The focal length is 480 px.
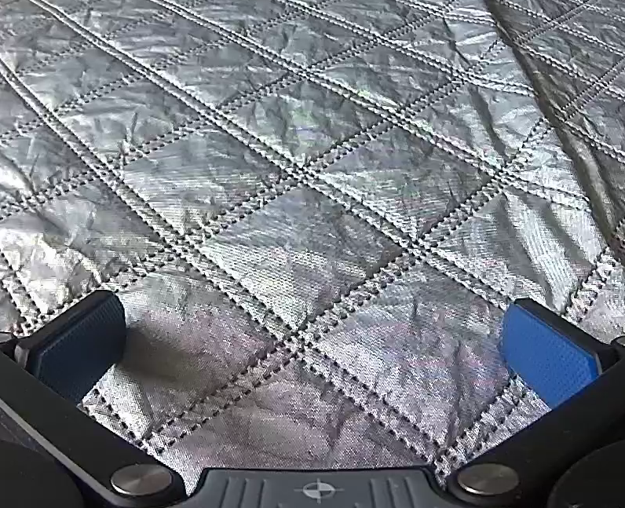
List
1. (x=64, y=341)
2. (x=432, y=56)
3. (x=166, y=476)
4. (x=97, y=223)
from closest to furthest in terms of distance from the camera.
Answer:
(x=166, y=476) → (x=64, y=341) → (x=97, y=223) → (x=432, y=56)

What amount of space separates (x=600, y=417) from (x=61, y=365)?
97mm

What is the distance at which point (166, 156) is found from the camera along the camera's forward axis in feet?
0.608

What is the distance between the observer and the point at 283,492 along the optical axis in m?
0.063

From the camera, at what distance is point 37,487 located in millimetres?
58

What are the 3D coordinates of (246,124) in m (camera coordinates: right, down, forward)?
(-0.025, -0.047, 0.198)

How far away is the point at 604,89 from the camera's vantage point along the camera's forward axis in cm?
22.1

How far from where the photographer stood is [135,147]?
189 millimetres

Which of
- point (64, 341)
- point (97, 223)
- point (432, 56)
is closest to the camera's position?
point (64, 341)

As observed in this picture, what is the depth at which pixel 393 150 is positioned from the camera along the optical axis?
19.0cm

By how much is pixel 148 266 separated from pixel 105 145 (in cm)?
6.1

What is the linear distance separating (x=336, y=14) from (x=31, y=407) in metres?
0.242

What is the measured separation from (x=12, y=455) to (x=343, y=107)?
175mm

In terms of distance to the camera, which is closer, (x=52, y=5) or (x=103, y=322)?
(x=103, y=322)

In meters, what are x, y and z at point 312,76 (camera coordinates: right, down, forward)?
(0.000, -0.073, 0.220)

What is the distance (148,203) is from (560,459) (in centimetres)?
14.3

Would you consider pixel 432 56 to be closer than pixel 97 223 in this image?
No

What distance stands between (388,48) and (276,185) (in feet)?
0.342

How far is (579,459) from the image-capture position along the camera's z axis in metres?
0.066

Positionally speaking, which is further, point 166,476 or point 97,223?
point 97,223

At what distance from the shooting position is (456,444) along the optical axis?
4.78 inches

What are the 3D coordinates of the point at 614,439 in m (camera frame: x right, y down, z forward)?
(0.045, 0.030, 0.071)

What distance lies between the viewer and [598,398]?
76mm
